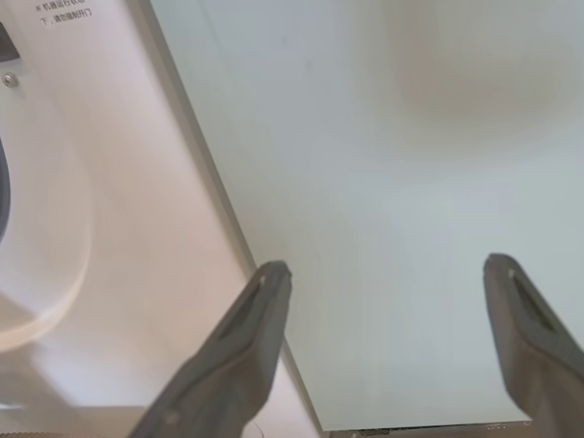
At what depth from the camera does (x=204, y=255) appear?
0.354 m

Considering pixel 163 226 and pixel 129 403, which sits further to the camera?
pixel 129 403

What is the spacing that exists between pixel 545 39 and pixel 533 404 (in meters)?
0.209

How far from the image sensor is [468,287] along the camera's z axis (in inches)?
12.99

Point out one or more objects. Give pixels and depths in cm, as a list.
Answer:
- pale-green cabinet (545, 106): 24.0 cm
- machine (92, 155): 31.9 cm

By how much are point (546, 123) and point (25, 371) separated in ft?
1.640

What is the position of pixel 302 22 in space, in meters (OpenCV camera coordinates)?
(0.005, -0.100, 0.242)

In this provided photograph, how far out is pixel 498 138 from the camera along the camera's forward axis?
257 millimetres

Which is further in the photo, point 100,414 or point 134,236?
point 100,414

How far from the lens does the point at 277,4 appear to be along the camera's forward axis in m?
0.239

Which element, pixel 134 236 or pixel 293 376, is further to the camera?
pixel 293 376

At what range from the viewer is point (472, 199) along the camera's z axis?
28.4cm

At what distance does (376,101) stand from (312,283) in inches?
5.92

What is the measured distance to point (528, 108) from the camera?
0.243m

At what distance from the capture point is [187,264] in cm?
36.3

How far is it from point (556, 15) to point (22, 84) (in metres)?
0.309

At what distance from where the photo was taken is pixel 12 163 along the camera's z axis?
14.21 inches

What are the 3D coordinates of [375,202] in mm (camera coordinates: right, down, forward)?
(53, -10, 300)
